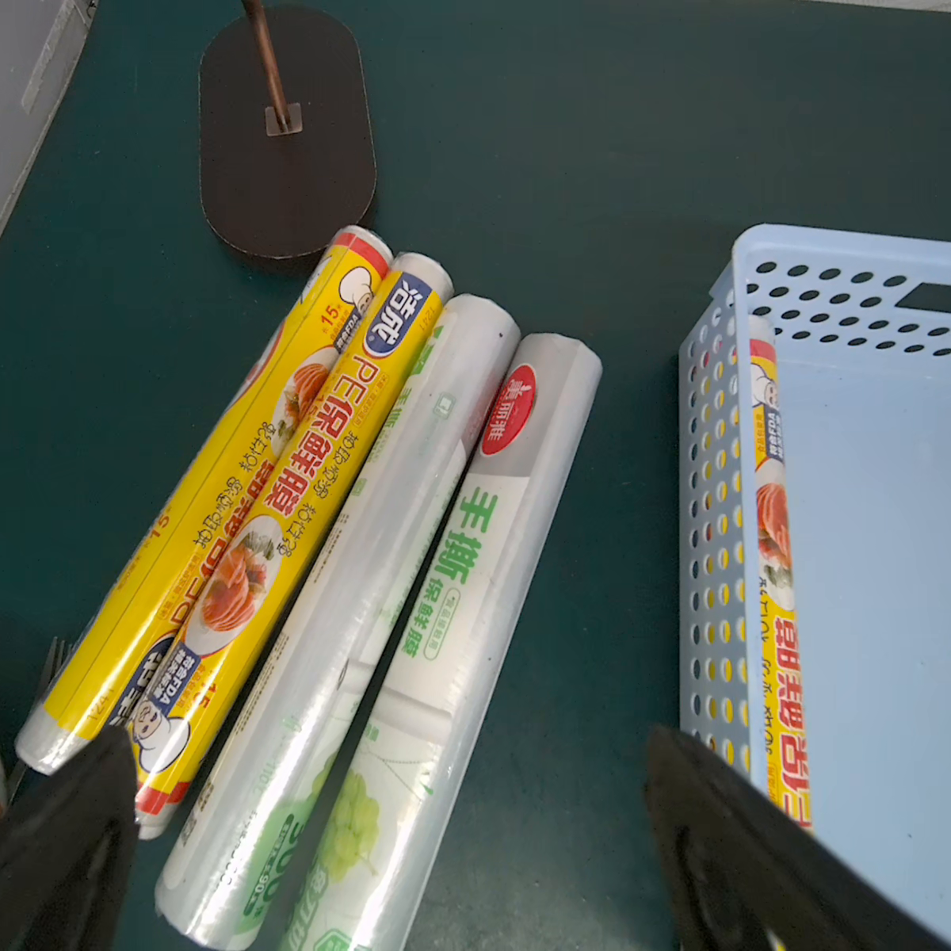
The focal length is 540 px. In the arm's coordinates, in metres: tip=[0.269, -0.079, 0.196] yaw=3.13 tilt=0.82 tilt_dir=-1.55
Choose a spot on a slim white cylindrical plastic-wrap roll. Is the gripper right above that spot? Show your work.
Slim white cylindrical plastic-wrap roll: at (366, 883)
Going straight down, the gripper lands at: (410, 707)
Gap right in the picture ≈ -0.018 m
Gap up in the picture ≈ -0.060 m
Picture right, in the arm's axes = (cos(yaw), sin(yaw)) = (cos(3.13), sin(3.13)) = (-1.000, 0.012)
Picture up, in the arm's axes = (-sin(yaw), cos(yaw)) = (-0.012, -1.000)
Move = gap right × picture right + gap up × picture up = -0.018 × (-1.000, 0.012) + (-0.060) × (-0.012, -1.000) = (0.019, 0.060) m
Target = tip + move = (0.269, -0.079) + (0.019, 0.060) = (0.288, -0.019) m
Distance to move = √(0.019² + 0.060²) = 0.063 m
Lined up (within 0.02 m)? 0.063 ≥ 0.02, so no
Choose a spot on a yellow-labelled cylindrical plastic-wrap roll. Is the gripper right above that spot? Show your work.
Yellow-labelled cylindrical plastic-wrap roll: at (276, 543)
Going straight down, the gripper lands at: (410, 707)
Gap right in the picture ≈ -0.065 m
Gap up in the picture ≈ 0.069 m
Picture right, in the arm's axes = (cos(yaw), sin(yaw)) = (cos(3.13), sin(3.13)) = (-1.000, 0.012)
Picture up, in the arm's axes = (-sin(yaw), cos(yaw)) = (-0.012, -1.000)
Move = gap right × picture right + gap up × picture up = -0.065 × (-1.000, 0.012) + 0.069 × (-0.012, -1.000) = (0.064, -0.070) m
Target = tip + move = (0.269, -0.079) + (0.064, -0.070) = (0.333, -0.149) m
Distance to move = √(0.064² + (-0.070)²) = 0.095 m
Lined up (within 0.02 m)? 0.095 ≥ 0.02, so no
